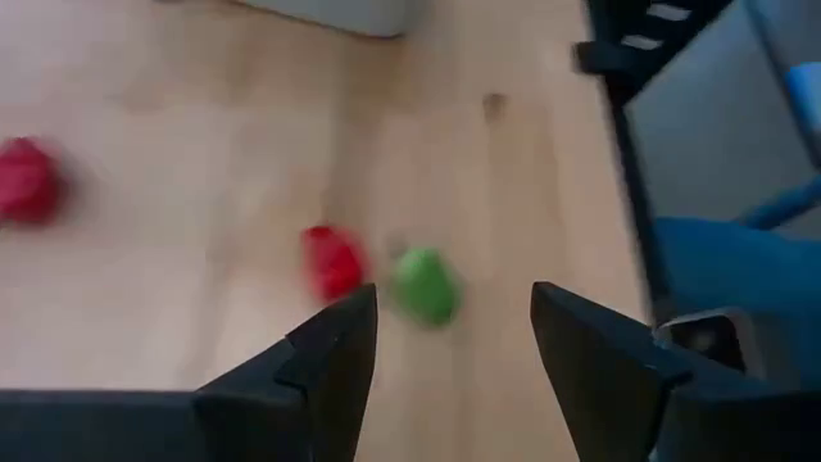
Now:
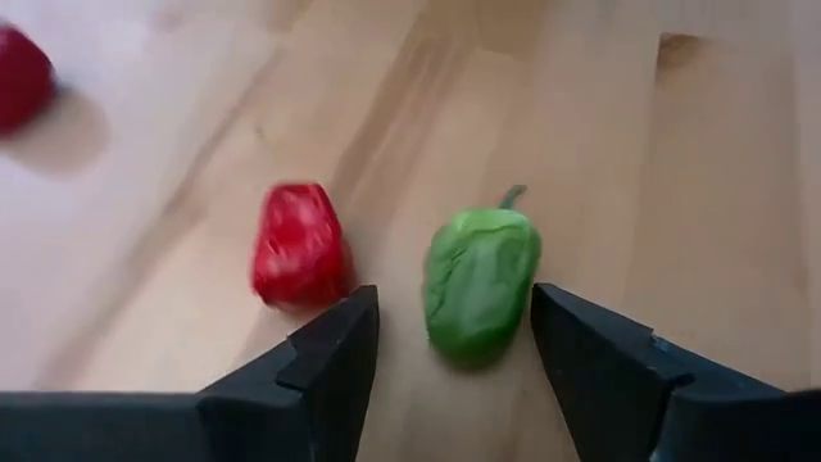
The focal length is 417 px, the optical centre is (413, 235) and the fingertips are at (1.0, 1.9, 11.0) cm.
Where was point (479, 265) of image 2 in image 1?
[426, 274]
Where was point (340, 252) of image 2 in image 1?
[355, 263]
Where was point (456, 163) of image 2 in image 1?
[393, 197]
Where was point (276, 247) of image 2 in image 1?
[326, 268]
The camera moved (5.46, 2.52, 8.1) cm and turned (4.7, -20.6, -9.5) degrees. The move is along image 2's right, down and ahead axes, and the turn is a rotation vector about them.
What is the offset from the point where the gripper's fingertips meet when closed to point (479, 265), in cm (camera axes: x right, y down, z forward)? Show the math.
Match in image 1: (426, 274)
Lens distortion: small
Without the rotation = (426, 274) rotated by (-4.7, 20.6, 9.5) degrees = (575, 329)
Parallax in x = 575 − 479 = 96 px
Pixels from centre = 575 − 413 = 162 px
Depth = (focal length × move right − pixels from centre × move ahead) / parallax = (417 × 5.46 − 162 × 8.1) / 96 = (2276.82 − 1312.2) / 96 = 964.62 / 96 = 10.0 cm
Right of the camera = (x − centre x) × depth / focal length = (479 − 413) × 10.0 / 417 = 1.6 cm
Down from the camera = (y − centre y) × depth / focal length = (265 − 235) × 10.0 / 417 = 0.7 cm
Offset = (right, down, depth) − fingertips = (1.6, 0.7, 10.0) − (1.0, 1.9, 11.0) = (0.6, -1.2, -1.0) cm
Between the fingers? maybe
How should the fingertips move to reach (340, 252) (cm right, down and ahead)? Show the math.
Match in image 1: (355, 263)
Lens distortion: small
Without the rotation = (355, 263) rotated by (-4.7, 20.6, 9.5) degrees = (499, 301)
Parallax in x = 499 − 340 = 159 px
Pixels from centre = 499 − 413 = 86 px
Depth = (focal length × move right − pixels from centre × move ahead) / parallax = (417 × 5.46 − 86 × 8.1) / 159 = (2276.82 − 696.6) / 159 = 1580.22 / 159 = 9.9 cm
Right of the camera = (x − centre x) × depth / focal length = (340 − 413) × 9.9 / 417 = -1.7 cm
Down from the camera = (y − centre y) × depth / focal length = (252 − 235) × 9.9 / 417 = 0.4 cm
Offset = (right, down, depth) − fingertips = (-1.7, 0.4, 9.9) − (1.0, 1.9, 11.0) = (-2.7, -1.5, -1.1) cm
Between the fingers? maybe
